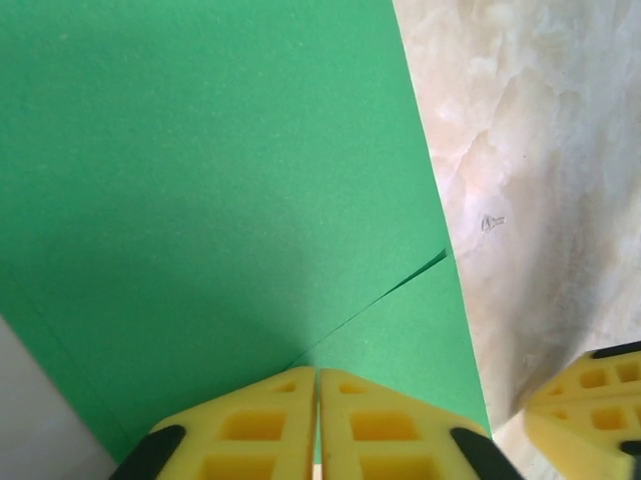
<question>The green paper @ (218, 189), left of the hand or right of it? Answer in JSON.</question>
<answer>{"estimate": "left"}</answer>
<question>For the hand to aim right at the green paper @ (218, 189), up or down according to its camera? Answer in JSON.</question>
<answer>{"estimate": "up"}</answer>
